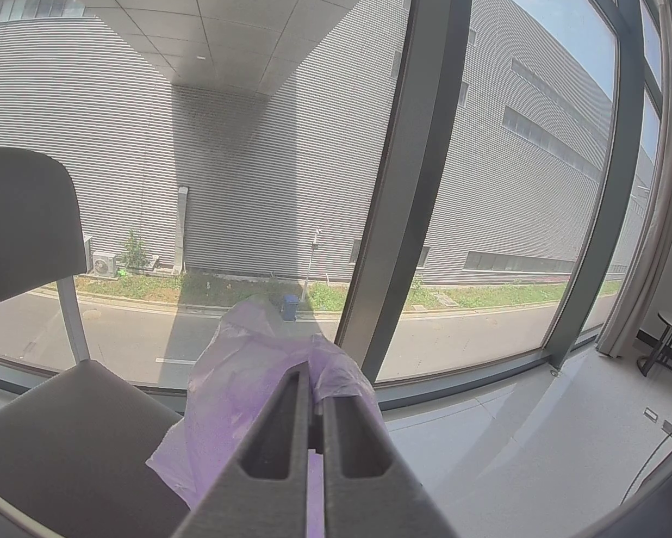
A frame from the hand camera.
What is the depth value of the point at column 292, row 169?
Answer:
Around 0.630 m.
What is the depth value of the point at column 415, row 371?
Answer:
Around 1.120 m.
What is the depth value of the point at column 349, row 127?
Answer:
Around 0.630 m.
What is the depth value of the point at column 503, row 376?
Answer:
Around 1.314 m.
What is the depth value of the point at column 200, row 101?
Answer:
Around 0.522 m.
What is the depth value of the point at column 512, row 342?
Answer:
Around 1.345 m.
